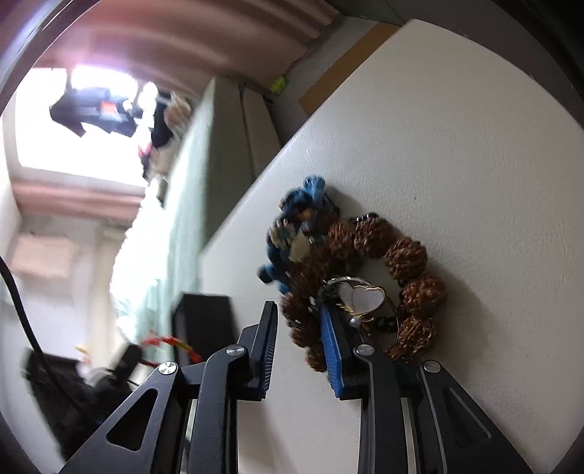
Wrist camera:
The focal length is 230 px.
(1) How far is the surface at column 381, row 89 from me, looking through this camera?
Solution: 106 millimeters
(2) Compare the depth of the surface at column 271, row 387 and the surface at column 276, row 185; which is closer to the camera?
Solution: the surface at column 271, row 387
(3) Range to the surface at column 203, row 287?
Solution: 316 millimeters
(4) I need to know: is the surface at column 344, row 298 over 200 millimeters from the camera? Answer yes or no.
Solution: no
